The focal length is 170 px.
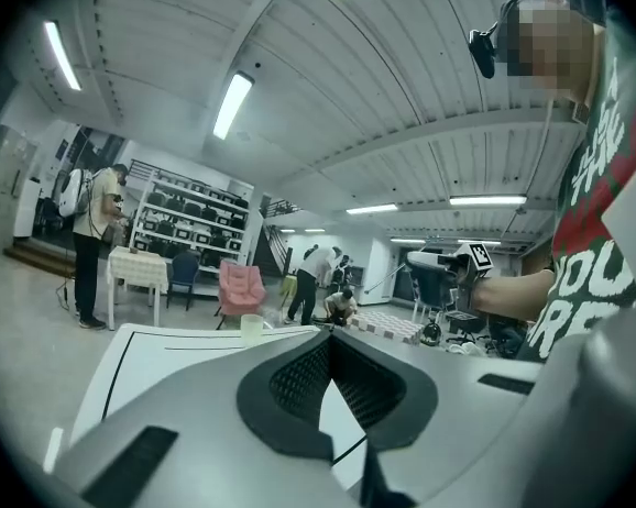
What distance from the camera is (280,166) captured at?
3087 millimetres

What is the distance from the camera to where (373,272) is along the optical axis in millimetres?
4816

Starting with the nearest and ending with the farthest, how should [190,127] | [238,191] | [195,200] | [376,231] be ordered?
[190,127] < [195,200] < [376,231] < [238,191]

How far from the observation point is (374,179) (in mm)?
2875

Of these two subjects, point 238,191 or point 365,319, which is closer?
point 365,319

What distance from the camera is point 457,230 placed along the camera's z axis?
397.4cm

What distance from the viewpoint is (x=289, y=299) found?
3.54 m

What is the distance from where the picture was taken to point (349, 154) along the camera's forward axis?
221.2cm

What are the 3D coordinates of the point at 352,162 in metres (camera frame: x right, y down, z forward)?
(0.510, -1.384, 2.281)

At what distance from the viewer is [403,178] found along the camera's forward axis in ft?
8.49

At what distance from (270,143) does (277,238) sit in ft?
13.20

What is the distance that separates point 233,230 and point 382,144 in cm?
284.9

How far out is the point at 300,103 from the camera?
1.56m

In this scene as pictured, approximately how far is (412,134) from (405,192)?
1655 millimetres

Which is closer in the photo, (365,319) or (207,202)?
(365,319)

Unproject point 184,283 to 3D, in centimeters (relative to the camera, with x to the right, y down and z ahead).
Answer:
(-200.8, 43.8, 213.3)

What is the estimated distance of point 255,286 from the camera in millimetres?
2390

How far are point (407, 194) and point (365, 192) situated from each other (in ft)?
2.94

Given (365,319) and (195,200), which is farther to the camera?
(195,200)

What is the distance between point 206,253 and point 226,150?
1965mm

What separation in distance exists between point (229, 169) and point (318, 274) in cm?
315.4

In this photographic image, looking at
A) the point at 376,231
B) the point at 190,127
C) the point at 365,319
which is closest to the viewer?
the point at 365,319

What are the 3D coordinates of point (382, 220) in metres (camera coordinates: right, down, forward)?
(1.940, -1.020, 4.767)
